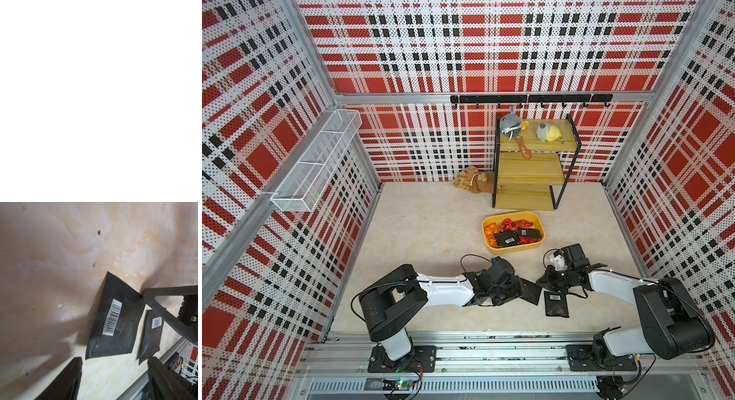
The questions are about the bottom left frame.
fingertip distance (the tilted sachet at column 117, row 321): 0.045 m.
